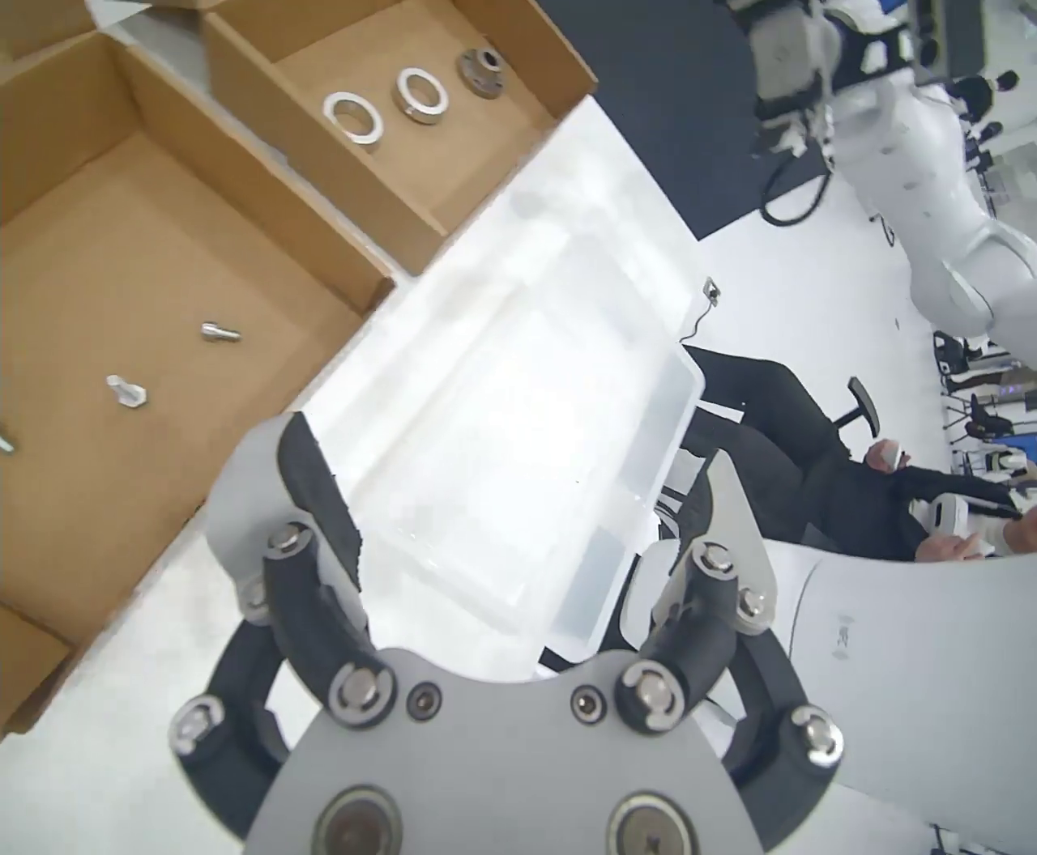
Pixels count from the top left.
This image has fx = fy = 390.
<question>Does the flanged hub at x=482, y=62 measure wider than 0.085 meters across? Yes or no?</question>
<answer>No.</answer>
